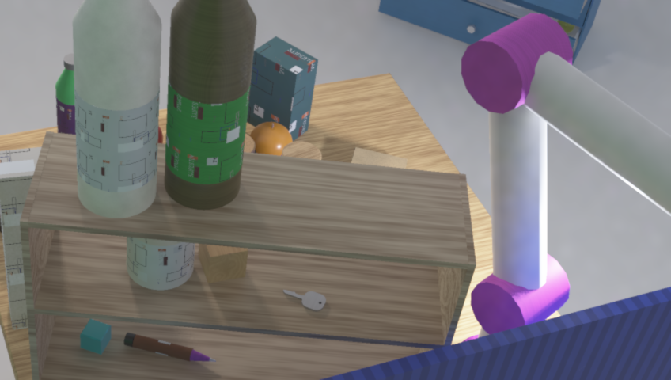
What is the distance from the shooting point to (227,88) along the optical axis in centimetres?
118.0

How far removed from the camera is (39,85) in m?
3.22

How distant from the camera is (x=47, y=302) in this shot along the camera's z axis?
1.35m

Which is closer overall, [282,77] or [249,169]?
[249,169]

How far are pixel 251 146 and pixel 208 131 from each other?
2.274 feet

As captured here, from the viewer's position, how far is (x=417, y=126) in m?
2.16

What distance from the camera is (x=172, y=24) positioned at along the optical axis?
45.44 inches

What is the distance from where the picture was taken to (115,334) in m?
1.51

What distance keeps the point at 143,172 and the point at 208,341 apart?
365 millimetres

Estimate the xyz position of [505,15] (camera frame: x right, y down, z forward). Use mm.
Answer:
(525, -540, 3521)

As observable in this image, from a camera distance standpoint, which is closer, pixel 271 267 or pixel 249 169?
pixel 249 169

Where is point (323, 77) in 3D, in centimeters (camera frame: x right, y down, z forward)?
(-3.7, -33.9, 342.0)

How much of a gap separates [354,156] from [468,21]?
5.529 feet

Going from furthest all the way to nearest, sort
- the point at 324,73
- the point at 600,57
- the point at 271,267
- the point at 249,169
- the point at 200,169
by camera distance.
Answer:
the point at 600,57 → the point at 324,73 → the point at 271,267 → the point at 249,169 → the point at 200,169

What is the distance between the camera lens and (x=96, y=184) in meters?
1.23

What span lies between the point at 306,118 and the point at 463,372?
823 millimetres

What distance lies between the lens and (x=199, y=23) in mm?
1132
